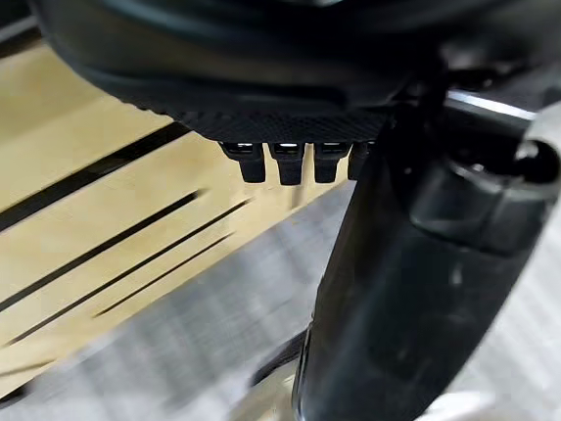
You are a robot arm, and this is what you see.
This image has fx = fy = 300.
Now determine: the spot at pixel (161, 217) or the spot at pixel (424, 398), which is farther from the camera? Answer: The spot at pixel (161, 217) is further.
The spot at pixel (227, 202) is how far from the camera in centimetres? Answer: Somewhere near 30.7 centimeters.
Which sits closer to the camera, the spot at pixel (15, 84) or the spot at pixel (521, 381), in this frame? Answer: The spot at pixel (15, 84), I think.
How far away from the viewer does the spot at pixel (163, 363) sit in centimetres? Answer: Depth: 56.1 centimeters.
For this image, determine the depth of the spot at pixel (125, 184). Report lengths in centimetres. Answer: About 18.6 centimeters.
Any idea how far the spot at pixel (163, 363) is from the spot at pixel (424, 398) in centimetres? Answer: roughly 59.5 centimeters
